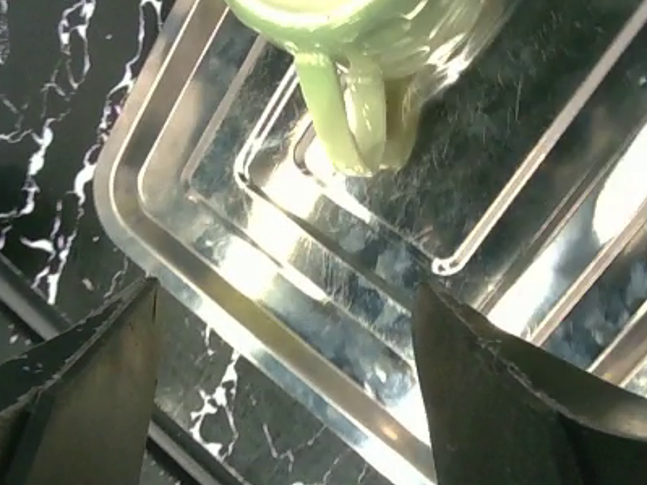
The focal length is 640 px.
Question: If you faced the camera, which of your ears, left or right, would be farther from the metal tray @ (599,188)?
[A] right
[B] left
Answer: [A] right

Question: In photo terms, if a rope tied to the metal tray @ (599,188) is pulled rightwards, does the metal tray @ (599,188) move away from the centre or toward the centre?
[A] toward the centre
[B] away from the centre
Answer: [B] away from the centre

